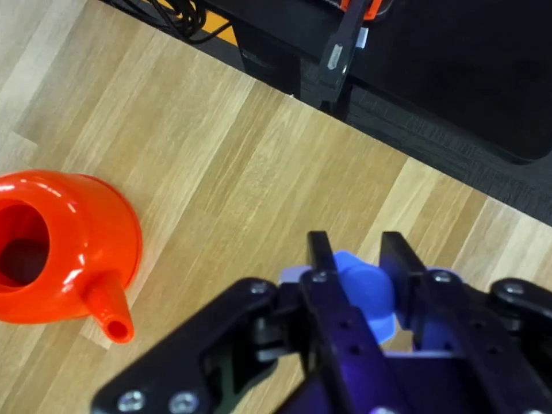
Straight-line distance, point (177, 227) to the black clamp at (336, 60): 0.18 meters.
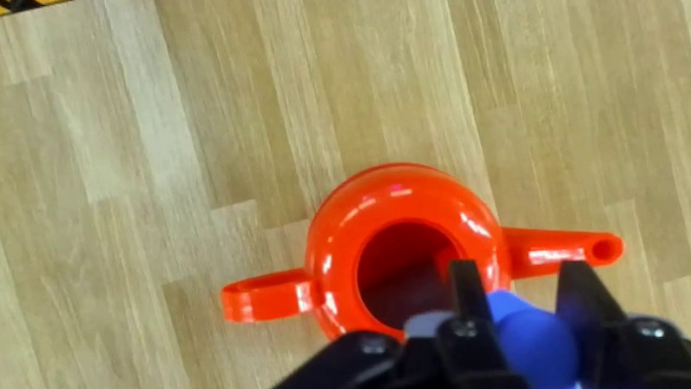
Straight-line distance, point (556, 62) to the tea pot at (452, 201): 0.13 meters.
